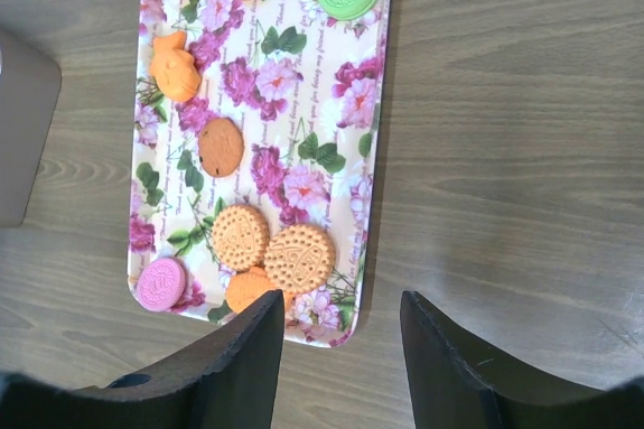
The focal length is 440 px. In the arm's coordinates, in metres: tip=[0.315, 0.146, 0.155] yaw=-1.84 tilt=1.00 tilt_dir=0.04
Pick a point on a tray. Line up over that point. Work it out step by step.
Tray: pixel (315, 180)
Spot straight below the gripper: (435, 296)
Offset right in the image ≈ -0.079 m
Offset up in the image ≈ 0.078 m
Image right, in the arm's axes = (cos(yaw), sin(yaw)) = (cos(-1.84), sin(-1.84)) = (-0.266, -0.964)
Image up, in the arm's axes = (-sin(yaw), cos(yaw)) = (0.964, -0.266)
Move = offset right × image right + offset up × image up = -0.079 × (-0.266, -0.964) + 0.078 × (0.964, -0.266) = (0.096, 0.055) m
New position = tip + move = (0.315, 0.146) + (0.096, 0.055) = (0.411, 0.201) m
Length of the move = √(0.096² + 0.055²) = 0.111 m
Lined up before moving (within 0.02 m)? 0.111 ≥ 0.02, so no
